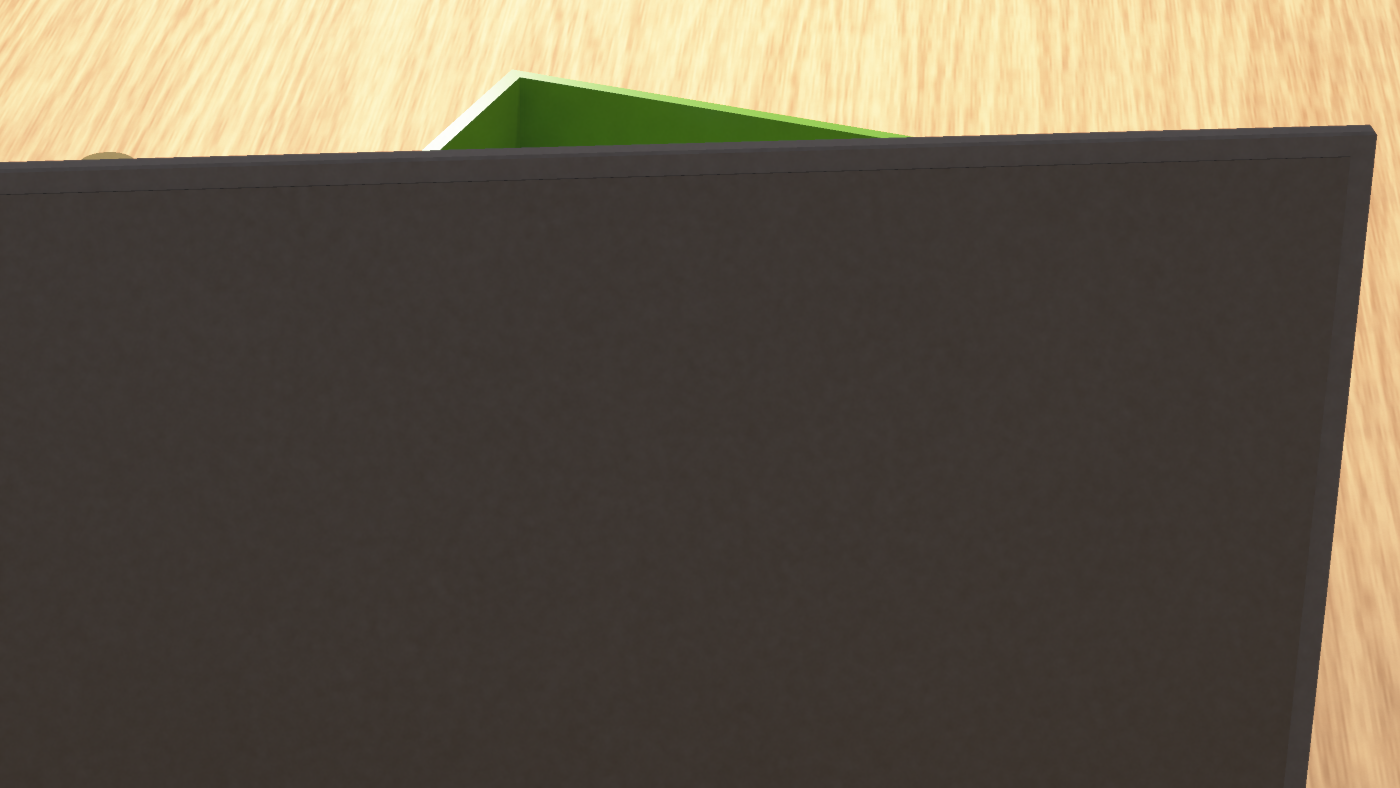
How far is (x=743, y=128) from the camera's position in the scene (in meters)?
2.395

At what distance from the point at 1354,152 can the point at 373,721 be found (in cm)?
41.5

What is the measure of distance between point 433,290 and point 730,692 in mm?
203

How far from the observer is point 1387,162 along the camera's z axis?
253.0 centimetres

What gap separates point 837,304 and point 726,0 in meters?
1.416

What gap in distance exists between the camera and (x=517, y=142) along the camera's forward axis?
8.051 ft

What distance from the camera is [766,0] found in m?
2.763

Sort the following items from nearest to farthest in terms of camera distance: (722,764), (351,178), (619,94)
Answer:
(351,178), (722,764), (619,94)

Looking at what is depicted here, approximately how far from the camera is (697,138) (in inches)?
94.88

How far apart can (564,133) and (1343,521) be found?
0.604m

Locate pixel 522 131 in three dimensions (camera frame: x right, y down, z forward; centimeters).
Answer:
(-11.3, -16.8, 245.4)

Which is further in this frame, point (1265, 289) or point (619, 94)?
point (619, 94)

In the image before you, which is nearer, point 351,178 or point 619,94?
point 351,178

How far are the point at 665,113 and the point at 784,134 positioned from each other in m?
0.079

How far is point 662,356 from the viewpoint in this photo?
1370 mm

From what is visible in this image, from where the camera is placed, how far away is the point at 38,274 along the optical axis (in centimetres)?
132.8

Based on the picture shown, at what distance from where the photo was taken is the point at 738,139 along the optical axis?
2.400 meters

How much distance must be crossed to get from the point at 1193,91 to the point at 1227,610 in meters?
1.226

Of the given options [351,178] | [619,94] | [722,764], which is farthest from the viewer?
[619,94]

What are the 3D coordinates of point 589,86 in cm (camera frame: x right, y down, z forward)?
(-7.0, -19.4, 242.6)

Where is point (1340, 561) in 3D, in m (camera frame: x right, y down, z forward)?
(0.343, 0.090, 2.061)

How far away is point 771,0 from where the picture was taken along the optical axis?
2.763 metres
